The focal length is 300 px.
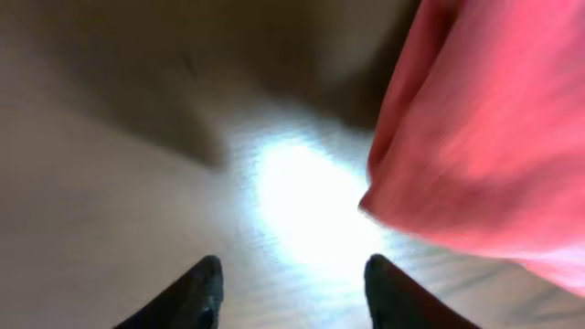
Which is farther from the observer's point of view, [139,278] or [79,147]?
[139,278]

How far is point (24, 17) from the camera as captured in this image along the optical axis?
0.294 ft

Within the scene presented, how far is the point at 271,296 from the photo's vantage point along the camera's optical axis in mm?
153

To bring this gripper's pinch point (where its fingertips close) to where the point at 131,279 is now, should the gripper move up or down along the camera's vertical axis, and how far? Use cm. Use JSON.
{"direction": "down", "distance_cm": 2.1}

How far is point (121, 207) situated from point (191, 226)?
2.9 centimetres

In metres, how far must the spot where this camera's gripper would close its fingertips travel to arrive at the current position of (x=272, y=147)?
0.046

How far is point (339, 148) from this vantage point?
118 millimetres

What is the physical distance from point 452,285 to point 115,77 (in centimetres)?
18.6

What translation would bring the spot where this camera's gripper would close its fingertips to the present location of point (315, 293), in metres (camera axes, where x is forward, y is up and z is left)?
(0.060, -0.034, -0.012)

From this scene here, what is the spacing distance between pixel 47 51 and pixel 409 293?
0.417ft

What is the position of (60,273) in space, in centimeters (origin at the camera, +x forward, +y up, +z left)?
(13.5, -5.0, 10.8)

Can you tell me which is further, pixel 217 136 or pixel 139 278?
pixel 139 278

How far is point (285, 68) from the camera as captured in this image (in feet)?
0.337

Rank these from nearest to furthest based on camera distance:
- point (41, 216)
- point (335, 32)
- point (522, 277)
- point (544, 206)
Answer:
1. point (544, 206)
2. point (335, 32)
3. point (41, 216)
4. point (522, 277)

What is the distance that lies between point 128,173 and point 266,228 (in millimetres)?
61

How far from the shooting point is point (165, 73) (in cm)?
10.0

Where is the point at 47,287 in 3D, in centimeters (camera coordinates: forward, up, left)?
(13.8, -5.8, 11.6)

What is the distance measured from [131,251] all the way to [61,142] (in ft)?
0.180

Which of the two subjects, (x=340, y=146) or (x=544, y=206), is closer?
(x=544, y=206)

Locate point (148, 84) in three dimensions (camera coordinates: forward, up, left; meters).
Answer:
(0.101, 0.028, 0.050)

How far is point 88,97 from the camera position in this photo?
10.1cm

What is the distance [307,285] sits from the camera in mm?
152

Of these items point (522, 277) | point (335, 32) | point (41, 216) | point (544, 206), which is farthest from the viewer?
point (522, 277)

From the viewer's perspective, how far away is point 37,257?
130 mm

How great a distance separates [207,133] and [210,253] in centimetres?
5.9

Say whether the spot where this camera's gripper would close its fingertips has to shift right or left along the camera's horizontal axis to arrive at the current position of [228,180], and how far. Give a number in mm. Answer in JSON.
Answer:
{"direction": "left", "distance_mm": 26}

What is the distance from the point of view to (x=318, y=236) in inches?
5.42
